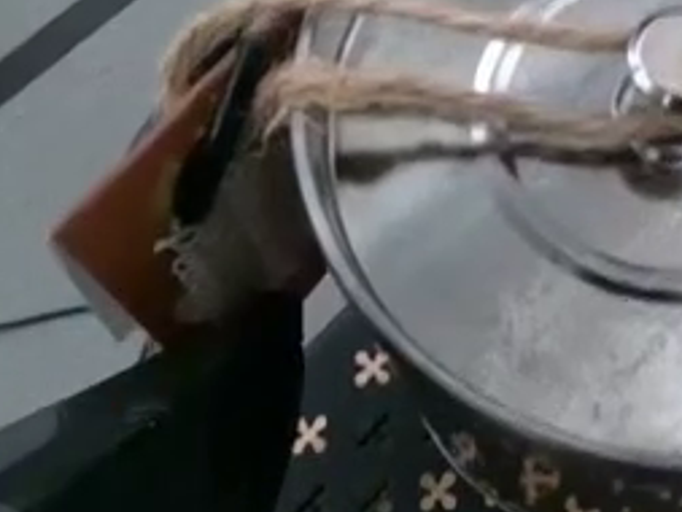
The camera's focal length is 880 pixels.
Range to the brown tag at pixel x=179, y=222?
Approx. 9.7 centimetres
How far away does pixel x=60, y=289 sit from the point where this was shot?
Approx. 133.0 centimetres
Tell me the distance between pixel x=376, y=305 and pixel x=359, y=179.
Approx. 1.6 centimetres
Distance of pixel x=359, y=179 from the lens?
Approx. 9.4 centimetres
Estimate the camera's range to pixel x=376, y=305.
Approx. 8.5 centimetres
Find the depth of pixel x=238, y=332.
Approx. 9.7 centimetres
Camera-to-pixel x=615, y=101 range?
Approx. 9.0 centimetres
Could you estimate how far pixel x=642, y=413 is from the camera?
Approx. 8.0 centimetres
